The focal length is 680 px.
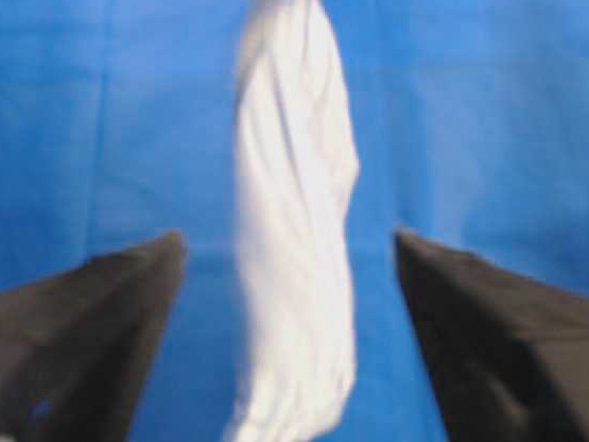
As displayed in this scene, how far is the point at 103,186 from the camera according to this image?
62.0 centimetres

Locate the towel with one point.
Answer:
[297, 238]

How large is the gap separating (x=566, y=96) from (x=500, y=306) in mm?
612

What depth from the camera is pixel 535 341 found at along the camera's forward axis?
0.304ft

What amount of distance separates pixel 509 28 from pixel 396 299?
0.317m

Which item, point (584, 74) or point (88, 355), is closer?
point (88, 355)

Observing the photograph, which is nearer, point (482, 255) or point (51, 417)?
point (51, 417)

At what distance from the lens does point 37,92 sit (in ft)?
2.181

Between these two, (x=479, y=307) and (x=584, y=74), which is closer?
(x=479, y=307)

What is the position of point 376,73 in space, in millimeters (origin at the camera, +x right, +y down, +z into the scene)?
(81, -145, 669)

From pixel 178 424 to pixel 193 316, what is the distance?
0.089 metres

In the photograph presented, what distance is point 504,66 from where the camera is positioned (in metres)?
0.672

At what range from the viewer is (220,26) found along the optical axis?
69.1 centimetres

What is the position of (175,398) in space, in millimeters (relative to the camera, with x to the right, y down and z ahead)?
(-94, 141, 534)

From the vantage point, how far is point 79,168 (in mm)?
629

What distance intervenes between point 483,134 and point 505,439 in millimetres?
549

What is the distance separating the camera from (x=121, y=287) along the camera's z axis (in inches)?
4.87

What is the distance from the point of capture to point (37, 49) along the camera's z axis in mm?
685
